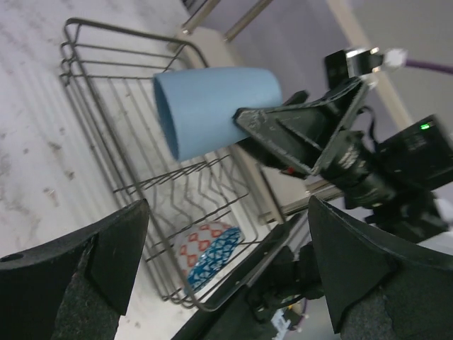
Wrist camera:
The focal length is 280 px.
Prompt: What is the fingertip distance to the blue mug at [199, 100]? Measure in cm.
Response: About 9.9 cm.

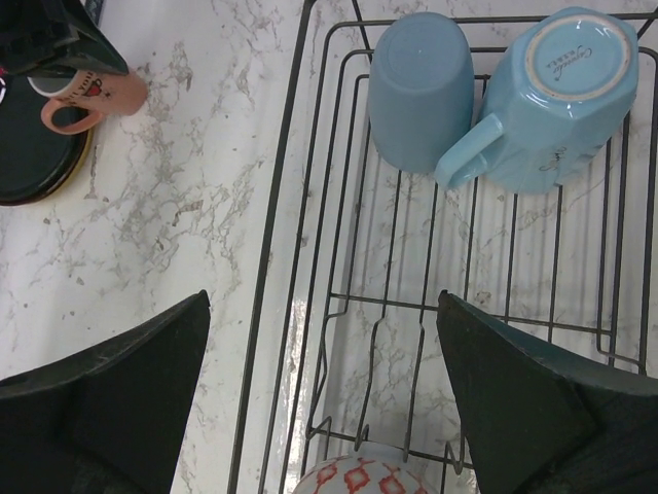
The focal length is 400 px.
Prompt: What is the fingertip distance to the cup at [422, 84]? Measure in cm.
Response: About 14.7 cm.

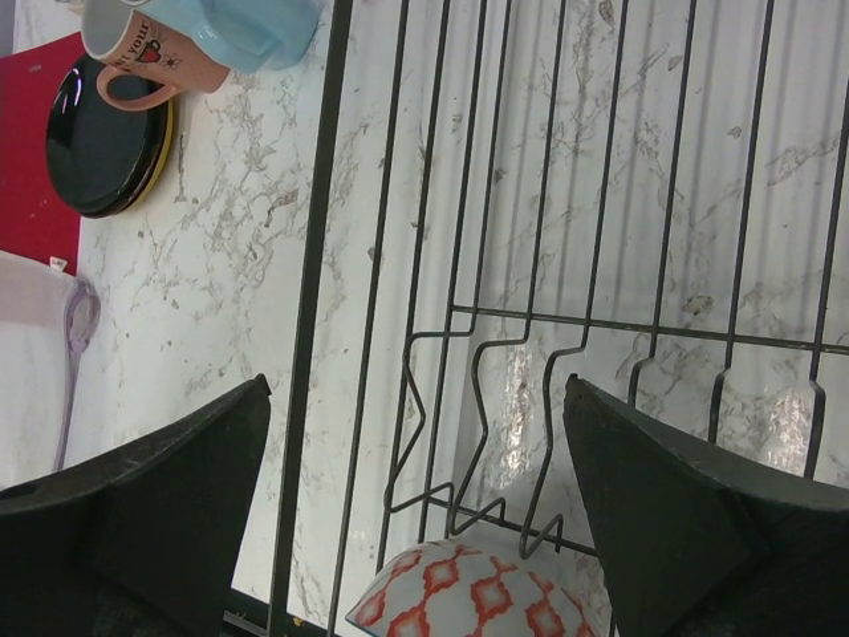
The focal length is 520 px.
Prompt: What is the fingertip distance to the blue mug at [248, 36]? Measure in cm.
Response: About 29.0 cm.

